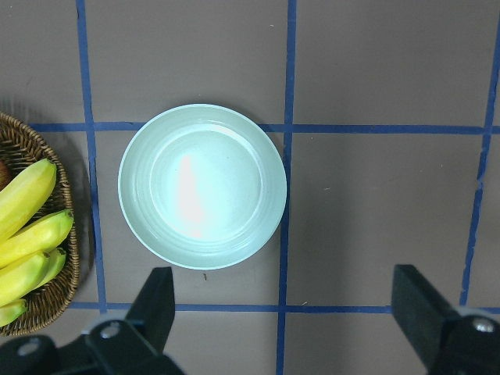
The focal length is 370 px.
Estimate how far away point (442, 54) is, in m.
0.419
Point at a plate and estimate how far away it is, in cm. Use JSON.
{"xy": [201, 180], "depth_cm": 44.3}
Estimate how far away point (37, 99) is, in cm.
43.0
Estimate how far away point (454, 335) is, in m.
0.101
